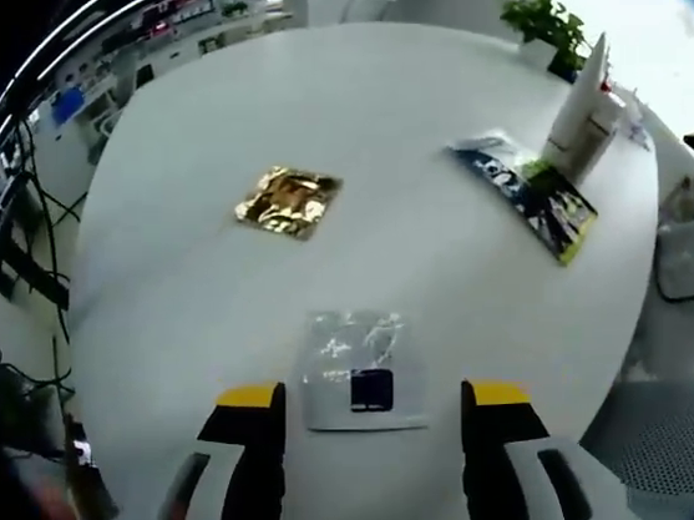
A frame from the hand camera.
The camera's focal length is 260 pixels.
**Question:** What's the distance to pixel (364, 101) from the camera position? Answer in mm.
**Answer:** About 280 mm.

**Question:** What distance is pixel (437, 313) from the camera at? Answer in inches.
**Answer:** About 5.7 in.

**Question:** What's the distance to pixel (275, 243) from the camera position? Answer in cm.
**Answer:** About 17.1 cm.

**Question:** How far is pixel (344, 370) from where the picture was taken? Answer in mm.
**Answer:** About 129 mm.

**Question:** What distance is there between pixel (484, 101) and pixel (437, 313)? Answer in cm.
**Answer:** About 34.9 cm.

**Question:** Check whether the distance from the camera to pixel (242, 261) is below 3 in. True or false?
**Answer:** False.

